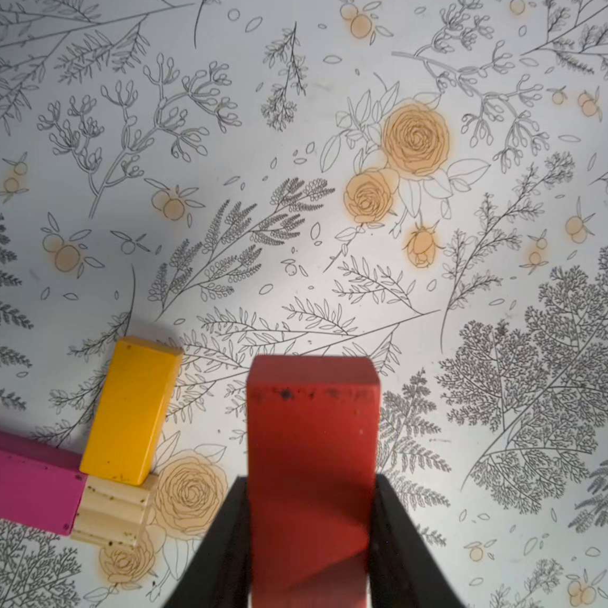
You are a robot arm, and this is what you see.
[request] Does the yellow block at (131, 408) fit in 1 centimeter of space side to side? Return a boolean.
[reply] False
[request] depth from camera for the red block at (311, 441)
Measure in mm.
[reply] 81 millimeters.
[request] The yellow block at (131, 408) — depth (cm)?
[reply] 16.8 centimeters.
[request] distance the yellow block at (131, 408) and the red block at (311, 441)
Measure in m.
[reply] 0.122 meters.
